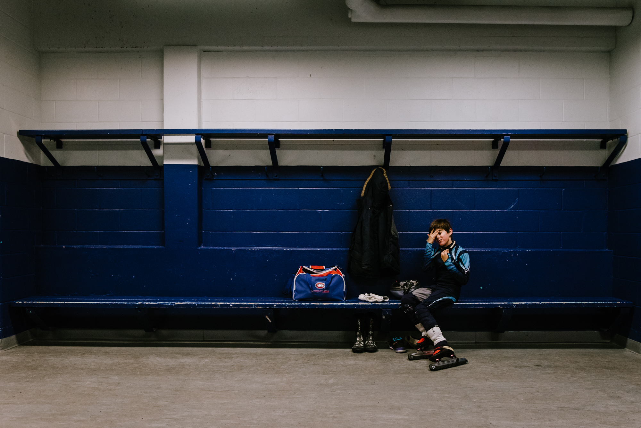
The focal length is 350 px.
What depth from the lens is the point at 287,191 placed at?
3.73m

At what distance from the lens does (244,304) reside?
130 inches

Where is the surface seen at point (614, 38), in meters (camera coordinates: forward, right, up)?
(3.64, 3.02, 1.80)

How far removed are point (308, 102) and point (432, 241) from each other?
1.90m

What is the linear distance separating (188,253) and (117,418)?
5.56ft

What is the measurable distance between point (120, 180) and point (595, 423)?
4.42 meters

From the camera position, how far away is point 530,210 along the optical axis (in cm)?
368

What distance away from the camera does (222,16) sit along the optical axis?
3.67 metres

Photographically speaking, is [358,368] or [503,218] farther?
[503,218]

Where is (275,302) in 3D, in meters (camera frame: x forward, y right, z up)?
(3.32, -0.42, -0.83)

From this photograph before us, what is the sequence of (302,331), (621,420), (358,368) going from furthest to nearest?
(302,331)
(358,368)
(621,420)

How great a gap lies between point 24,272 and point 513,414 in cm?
444

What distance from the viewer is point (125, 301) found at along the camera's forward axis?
3.34 meters

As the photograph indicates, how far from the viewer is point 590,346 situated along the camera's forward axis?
346 centimetres

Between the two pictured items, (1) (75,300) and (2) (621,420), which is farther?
(1) (75,300)

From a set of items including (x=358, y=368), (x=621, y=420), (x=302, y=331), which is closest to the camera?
(x=621, y=420)

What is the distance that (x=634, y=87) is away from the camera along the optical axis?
11.1ft

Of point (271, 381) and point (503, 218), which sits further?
point (503, 218)

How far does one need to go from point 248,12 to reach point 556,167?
11.7 ft

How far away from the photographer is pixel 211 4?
3.65 metres

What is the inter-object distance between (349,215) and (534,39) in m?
2.63

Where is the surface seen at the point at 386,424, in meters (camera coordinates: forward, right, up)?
(2.09, 0.39, -1.24)

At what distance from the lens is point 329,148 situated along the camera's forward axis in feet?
12.2
